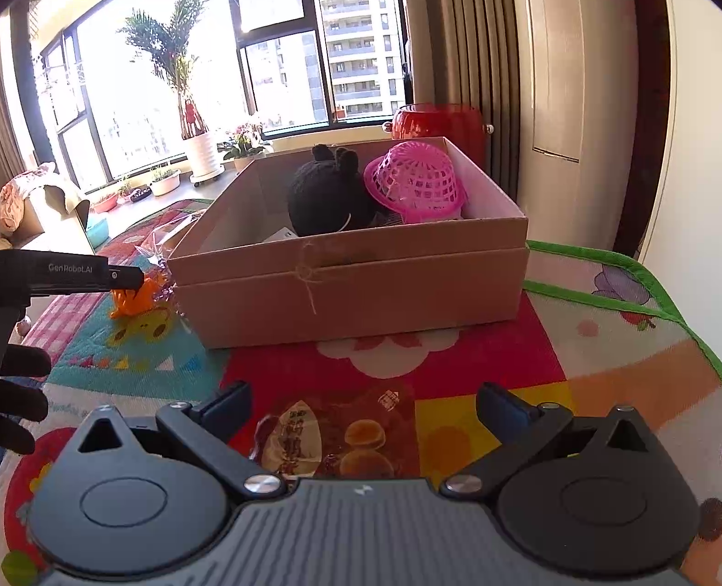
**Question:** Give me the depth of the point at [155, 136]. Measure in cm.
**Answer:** 269 cm.

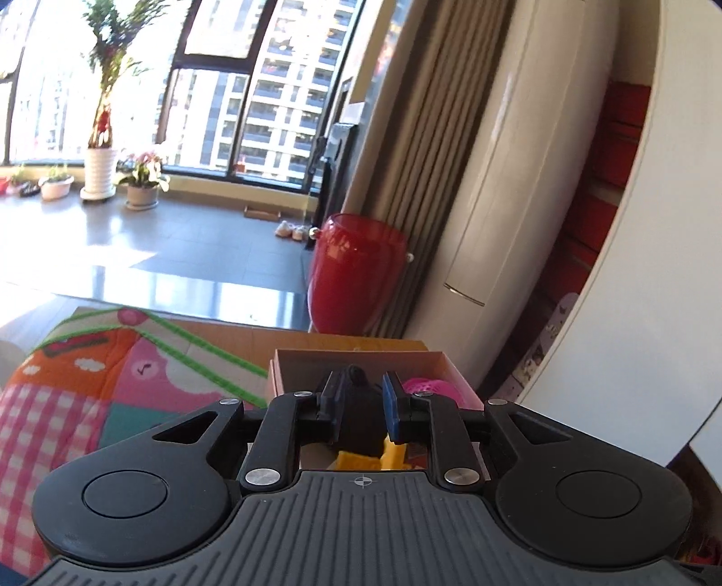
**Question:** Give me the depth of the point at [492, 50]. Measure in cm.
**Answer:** 79 cm.

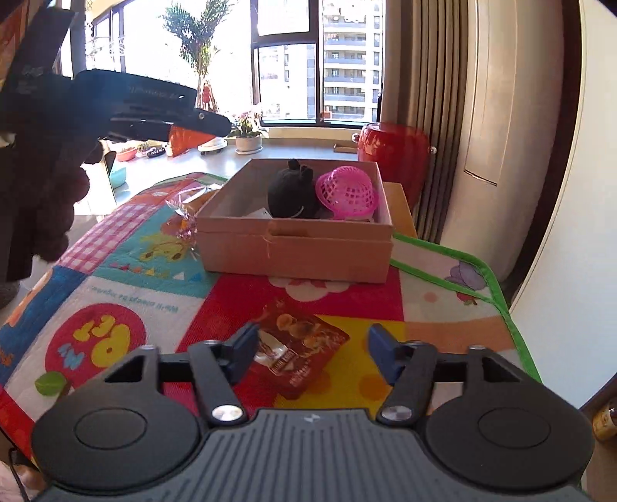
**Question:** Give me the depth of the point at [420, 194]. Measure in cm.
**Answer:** 101 cm.

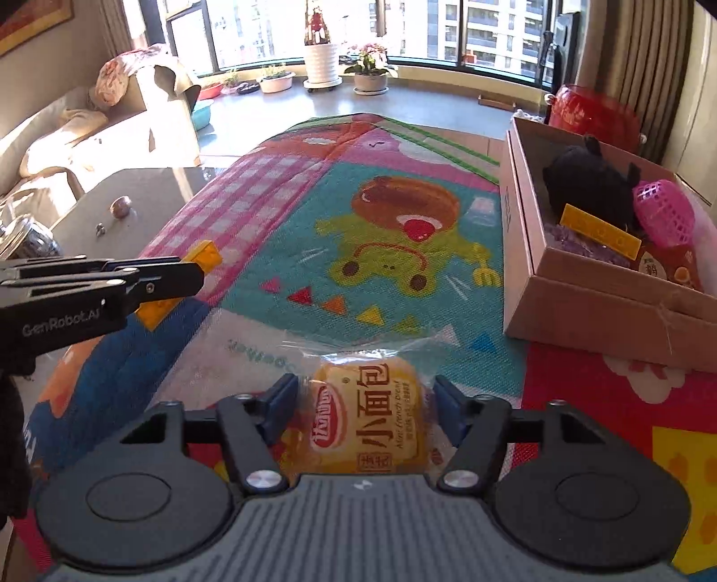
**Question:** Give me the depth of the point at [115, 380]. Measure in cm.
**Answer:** 17 cm.

